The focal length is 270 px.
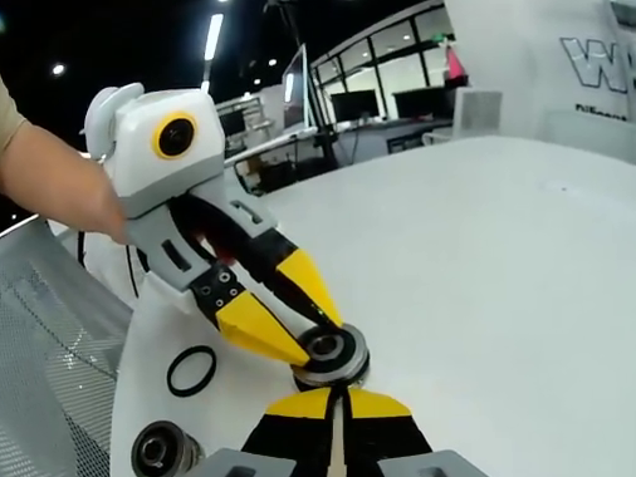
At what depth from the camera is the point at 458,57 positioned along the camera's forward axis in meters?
1.76

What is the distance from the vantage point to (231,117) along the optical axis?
2.94 meters

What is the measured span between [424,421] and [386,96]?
12.860 feet

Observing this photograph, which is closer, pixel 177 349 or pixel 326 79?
pixel 177 349

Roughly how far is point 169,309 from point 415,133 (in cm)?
201.7

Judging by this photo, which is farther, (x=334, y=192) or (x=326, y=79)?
(x=326, y=79)

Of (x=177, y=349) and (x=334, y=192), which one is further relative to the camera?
(x=334, y=192)

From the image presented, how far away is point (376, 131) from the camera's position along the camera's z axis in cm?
189.9

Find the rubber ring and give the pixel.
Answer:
(211, 370)

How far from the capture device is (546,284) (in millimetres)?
139

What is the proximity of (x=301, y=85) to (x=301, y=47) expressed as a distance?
0.11m

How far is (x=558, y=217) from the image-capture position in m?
0.21

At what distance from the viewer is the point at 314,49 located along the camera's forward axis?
341.9 centimetres

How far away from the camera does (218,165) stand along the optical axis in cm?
16.3

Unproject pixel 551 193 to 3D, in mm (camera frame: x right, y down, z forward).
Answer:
(328, -72, 268)

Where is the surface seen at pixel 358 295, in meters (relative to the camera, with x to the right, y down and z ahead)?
(0.030, 0.042, 0.190)

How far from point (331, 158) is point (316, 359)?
28.82 inches

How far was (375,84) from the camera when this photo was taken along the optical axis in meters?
3.34
